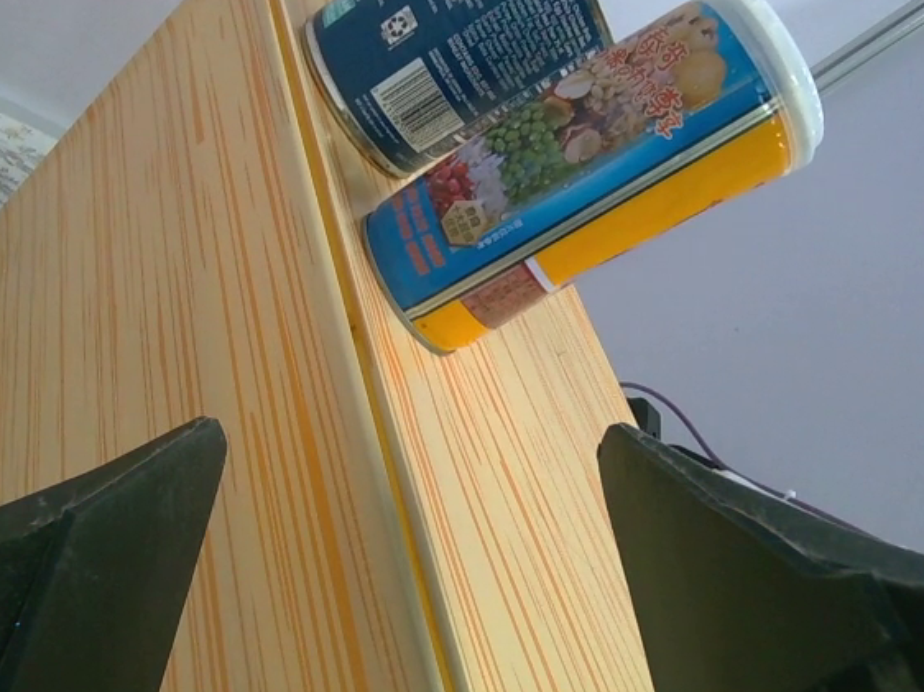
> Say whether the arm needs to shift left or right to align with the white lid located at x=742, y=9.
right
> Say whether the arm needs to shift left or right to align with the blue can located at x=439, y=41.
right
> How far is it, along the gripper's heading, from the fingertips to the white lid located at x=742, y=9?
roughly 111 mm
